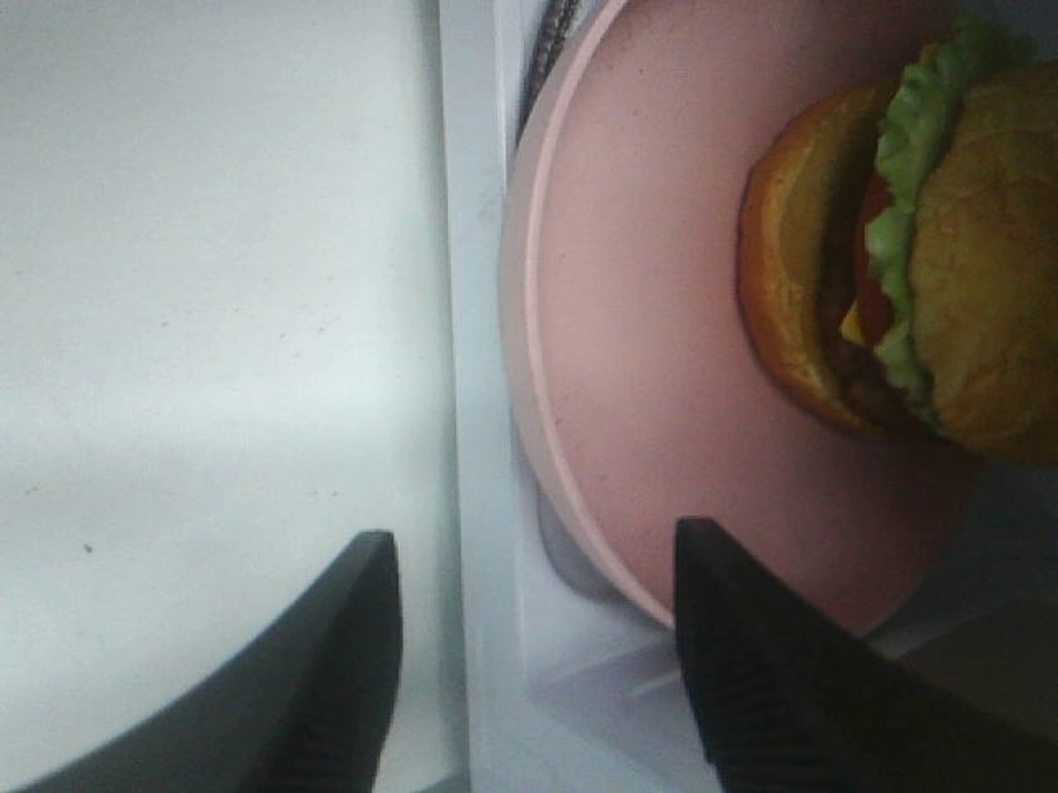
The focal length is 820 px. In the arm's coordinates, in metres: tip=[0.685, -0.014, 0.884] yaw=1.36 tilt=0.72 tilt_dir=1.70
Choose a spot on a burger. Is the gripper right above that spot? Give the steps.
Burger: pixel (943, 263)
Going straight down, the gripper lands at: (220, 436)
Error right in the picture ≈ 0.118 m
Error up in the picture ≈ 0.045 m
Picture right, in the arm's axes = (cos(yaw), sin(yaw)) = (cos(1.36), sin(1.36)) = (0.209, 0.978)
Picture up, in the arm's axes = (-sin(yaw), cos(yaw)) = (-0.978, 0.209)
Move = error right × picture right + error up × picture up = 0.118 × (0.209, 0.978) + 0.045 × (-0.978, 0.209) = (-0.019, 0.125) m
New position = tip + move = (0.685, -0.014) + (-0.019, 0.125) = (0.666, 0.111) m
Length of the move = √((-0.019)² + 0.125²) = 0.126 m
Lined up (within 0.02 m)? 0.126 ≥ 0.02, so no
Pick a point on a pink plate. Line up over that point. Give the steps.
Pink plate: pixel (663, 380)
Going straight down, the gripper lands at: (220, 436)
Error right in the picture ≈ 0.099 m
Error up in the picture ≈ 0.012 m
Picture right, in the arm's axes = (cos(yaw), sin(yaw)) = (cos(1.36), sin(1.36)) = (0.209, 0.978)
Picture up, in the arm's axes = (-sin(yaw), cos(yaw)) = (-0.978, 0.209)
Move = error right × picture right + error up × picture up = 0.099 × (0.209, 0.978) + 0.012 × (-0.978, 0.209) = (0.009, 0.099) m
New position = tip + move = (0.685, -0.014) + (0.009, 0.099) = (0.694, 0.085) m
Length of the move = √(0.009² + 0.099²) = 0.099 m
Lined up before the move (within 0.02 m)? 0.099 ≥ 0.02, so no
